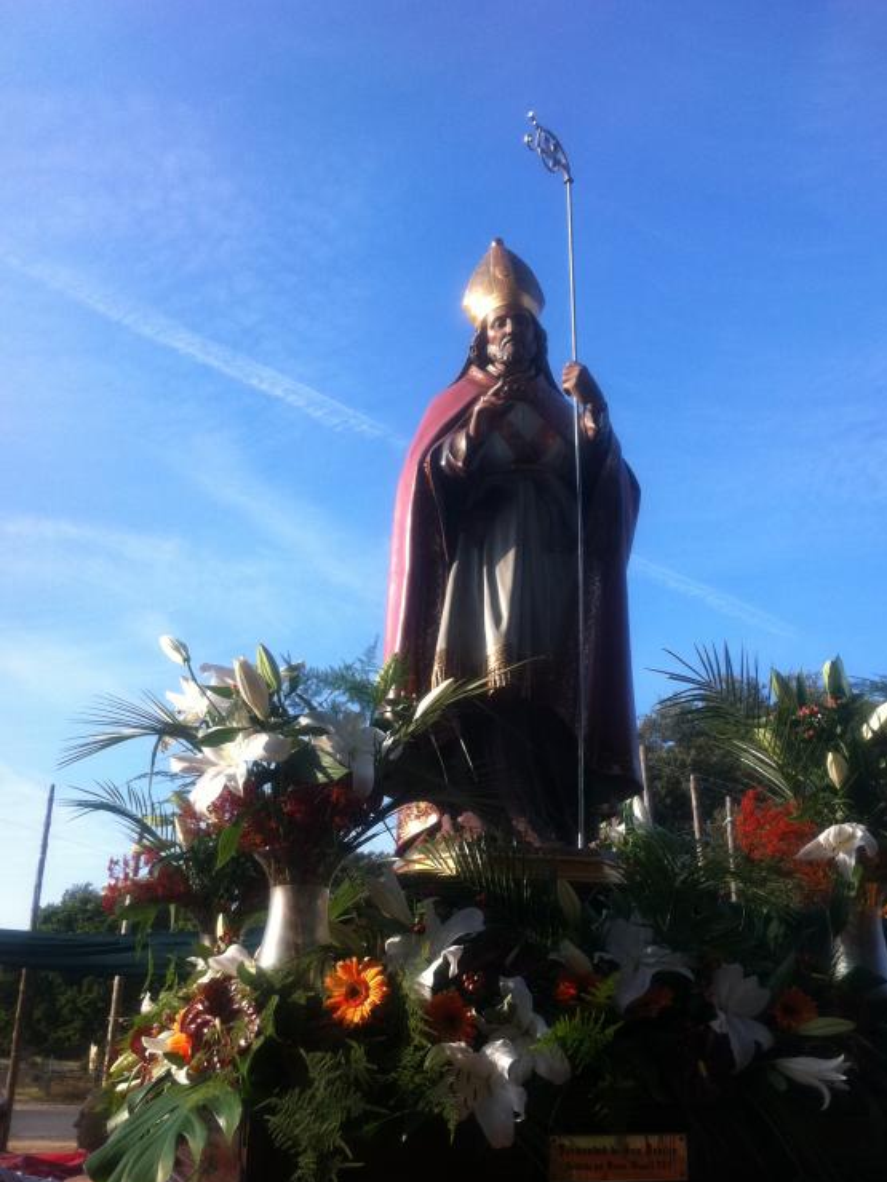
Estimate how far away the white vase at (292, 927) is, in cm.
345.5
